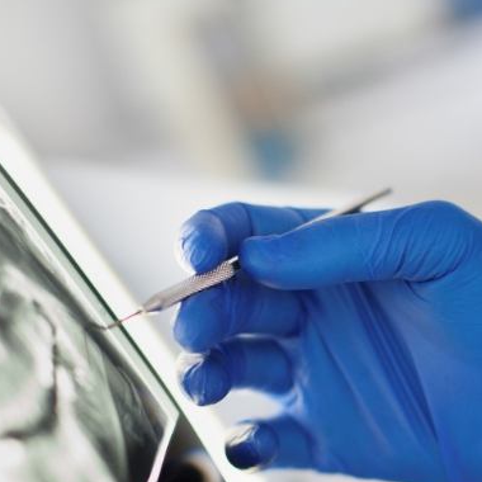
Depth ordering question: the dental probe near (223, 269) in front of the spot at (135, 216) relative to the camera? yes
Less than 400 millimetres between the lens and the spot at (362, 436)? no
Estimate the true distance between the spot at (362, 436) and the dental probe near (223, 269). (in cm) 12.9 centimetres
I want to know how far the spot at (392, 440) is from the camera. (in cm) 59.2 centimetres
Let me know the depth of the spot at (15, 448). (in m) 0.418 metres
